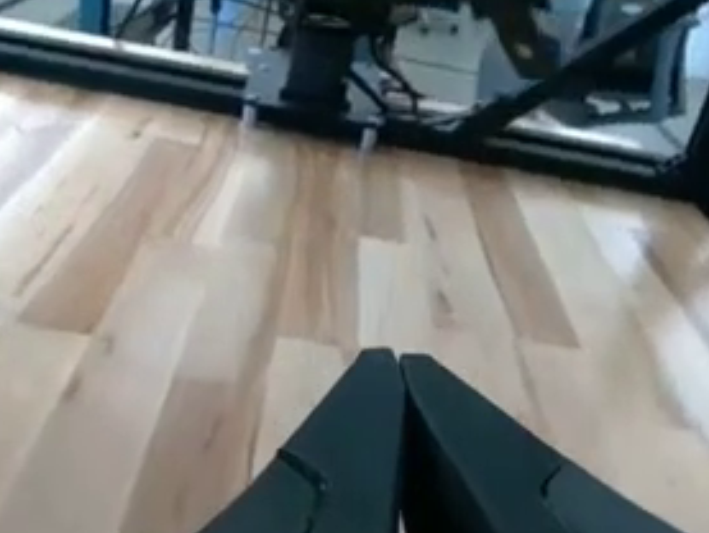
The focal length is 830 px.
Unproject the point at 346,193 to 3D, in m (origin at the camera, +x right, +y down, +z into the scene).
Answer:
(-0.007, -0.056, 0.639)

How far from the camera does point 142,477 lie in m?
0.328

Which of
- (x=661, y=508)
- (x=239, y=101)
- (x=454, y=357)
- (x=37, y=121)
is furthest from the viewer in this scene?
(x=239, y=101)

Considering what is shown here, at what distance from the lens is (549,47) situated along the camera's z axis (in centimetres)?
33.8

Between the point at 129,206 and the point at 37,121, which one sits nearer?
the point at 129,206

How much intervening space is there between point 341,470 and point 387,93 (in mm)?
750

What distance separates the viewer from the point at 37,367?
1.232 ft

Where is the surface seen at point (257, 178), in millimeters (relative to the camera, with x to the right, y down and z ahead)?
(-75, -68, 631)

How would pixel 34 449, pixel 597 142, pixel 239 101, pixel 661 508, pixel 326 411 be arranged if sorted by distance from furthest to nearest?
1. pixel 597 142
2. pixel 239 101
3. pixel 661 508
4. pixel 34 449
5. pixel 326 411

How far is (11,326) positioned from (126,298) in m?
0.065

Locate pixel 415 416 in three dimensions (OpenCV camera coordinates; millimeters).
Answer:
(6, 16, 87)

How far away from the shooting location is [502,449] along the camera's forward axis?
0.255 ft

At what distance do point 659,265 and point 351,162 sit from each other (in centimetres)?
25.7

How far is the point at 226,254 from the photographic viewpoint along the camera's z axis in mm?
509

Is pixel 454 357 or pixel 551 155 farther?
pixel 551 155

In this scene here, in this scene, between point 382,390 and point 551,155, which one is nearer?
point 382,390

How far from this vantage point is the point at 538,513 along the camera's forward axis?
0.065 meters

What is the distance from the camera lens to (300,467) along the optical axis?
73 millimetres

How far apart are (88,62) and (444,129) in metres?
0.335

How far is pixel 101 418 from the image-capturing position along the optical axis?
35.2 centimetres

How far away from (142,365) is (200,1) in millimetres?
1877

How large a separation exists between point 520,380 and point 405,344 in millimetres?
64

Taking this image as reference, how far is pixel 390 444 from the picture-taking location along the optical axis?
7.9 cm
